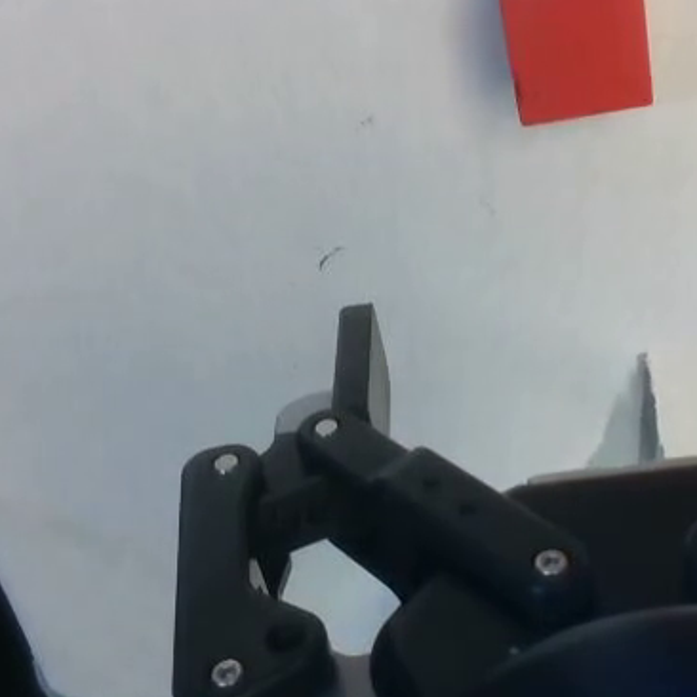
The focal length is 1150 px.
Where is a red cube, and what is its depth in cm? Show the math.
Pixel: (574, 54)
Edges: (506, 56), (648, 40)
Span in pixels = sqrt((648 - 506)**2 + (56 - 40)**2) = 143 px
Real span ~ 4.9 cm
Depth = focal length * real span / span in pixels = 1150 * 4.9 / 143 = 39.4 cm
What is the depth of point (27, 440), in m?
0.624
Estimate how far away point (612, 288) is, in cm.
53.0
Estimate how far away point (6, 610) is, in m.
0.960
